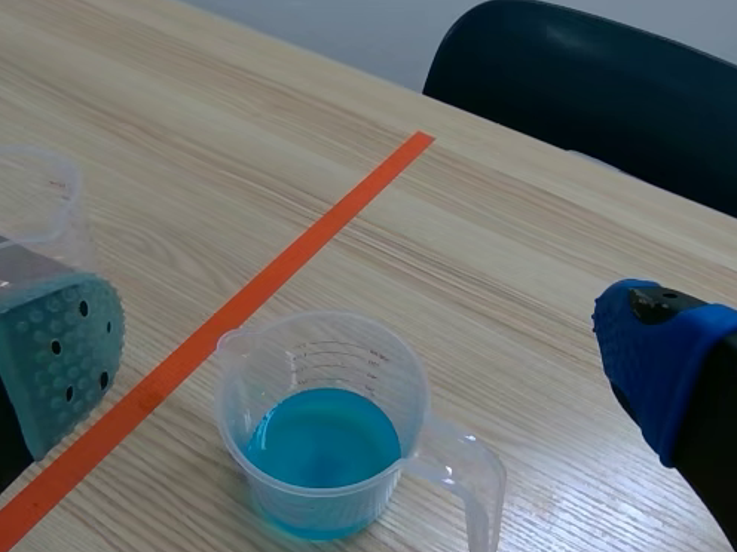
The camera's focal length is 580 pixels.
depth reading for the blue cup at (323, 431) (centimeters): 31.5
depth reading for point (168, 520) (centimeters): 30.0
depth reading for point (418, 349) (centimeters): 38.3
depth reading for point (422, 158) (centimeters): 52.7
